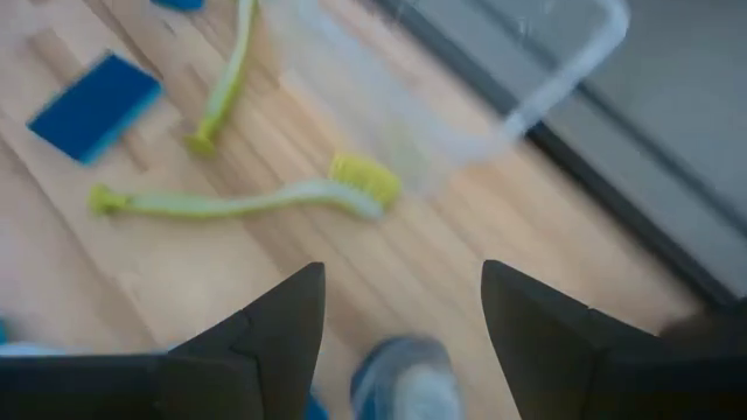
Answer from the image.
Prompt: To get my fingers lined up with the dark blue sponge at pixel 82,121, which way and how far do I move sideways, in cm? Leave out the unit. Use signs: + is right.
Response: -27.8

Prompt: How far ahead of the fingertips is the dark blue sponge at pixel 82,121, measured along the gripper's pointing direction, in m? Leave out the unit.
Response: 0.258

